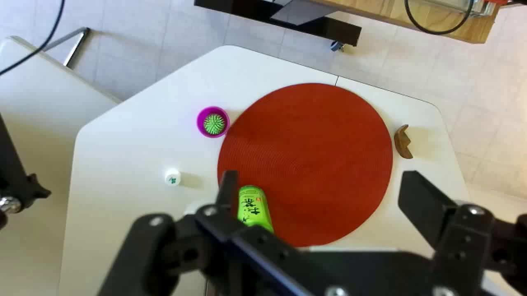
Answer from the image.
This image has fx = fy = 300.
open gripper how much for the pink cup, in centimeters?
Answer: roughly 6.0 cm
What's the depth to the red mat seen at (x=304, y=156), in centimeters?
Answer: roughly 61.2 cm
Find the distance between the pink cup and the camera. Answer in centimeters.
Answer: roughly 55.0 cm
